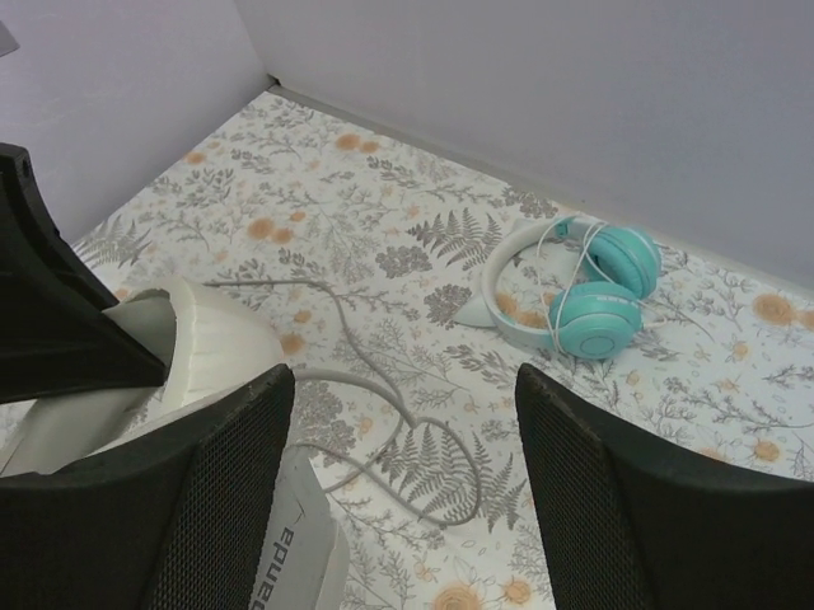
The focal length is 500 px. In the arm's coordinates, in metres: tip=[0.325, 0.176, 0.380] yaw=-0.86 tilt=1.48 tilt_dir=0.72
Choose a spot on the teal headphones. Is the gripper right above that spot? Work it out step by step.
Teal headphones: at (594, 317)
Spot straight below the gripper: (465, 561)
Gap right in the picture ≈ 0.139 m
Gap up in the picture ≈ 0.198 m
Picture right, in the arm's axes = (cos(yaw), sin(yaw)) = (cos(-0.86), sin(-0.86)) = (0.652, -0.758)
Picture up, in the arm's axes = (-sin(yaw), cos(yaw)) = (0.758, 0.652)
Move = gap right × picture right + gap up × picture up = 0.139 × (0.652, -0.758) + 0.198 × (0.758, 0.652) = (0.241, 0.024) m
Target = tip + move = (0.325, 0.176) + (0.241, 0.024) = (0.566, 0.200) m
Length of the move = √(0.241² + 0.024²) = 0.242 m
Lined up (within 0.02 m)? 0.242 ≥ 0.02, so no
